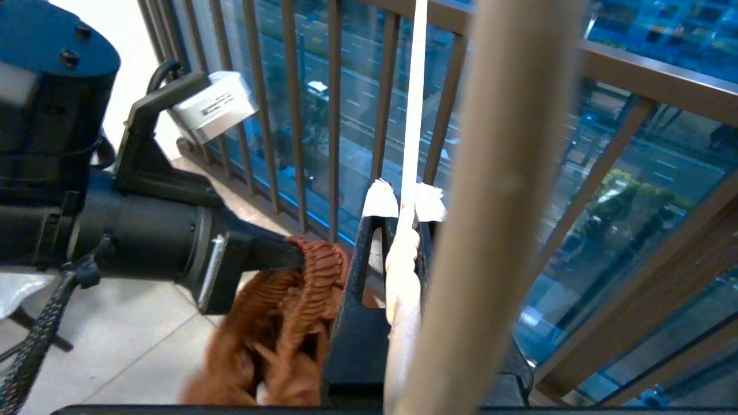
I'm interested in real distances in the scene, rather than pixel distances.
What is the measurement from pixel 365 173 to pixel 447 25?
43.7 cm

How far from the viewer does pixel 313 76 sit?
83.5 cm

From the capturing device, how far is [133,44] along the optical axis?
1211 mm

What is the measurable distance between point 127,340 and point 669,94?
1.613 metres

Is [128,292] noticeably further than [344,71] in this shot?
Yes

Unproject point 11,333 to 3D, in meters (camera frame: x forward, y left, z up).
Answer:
(1.299, 1.282, -0.431)

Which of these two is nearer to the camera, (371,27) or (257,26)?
(371,27)

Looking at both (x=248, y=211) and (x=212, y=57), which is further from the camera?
(x=248, y=211)

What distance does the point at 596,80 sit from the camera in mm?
452

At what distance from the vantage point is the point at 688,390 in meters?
0.664

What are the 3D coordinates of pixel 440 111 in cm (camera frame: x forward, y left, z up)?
(65.6, -12.2, 17.8)

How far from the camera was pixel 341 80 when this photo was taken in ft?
2.580

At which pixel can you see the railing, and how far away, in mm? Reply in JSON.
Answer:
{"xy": [334, 116], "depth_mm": 853}

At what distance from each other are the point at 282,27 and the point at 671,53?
2.304 ft

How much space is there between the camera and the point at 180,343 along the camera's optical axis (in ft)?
4.283

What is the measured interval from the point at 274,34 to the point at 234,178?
2.293ft

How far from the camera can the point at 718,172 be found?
17.98 inches

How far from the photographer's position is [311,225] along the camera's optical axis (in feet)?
4.073
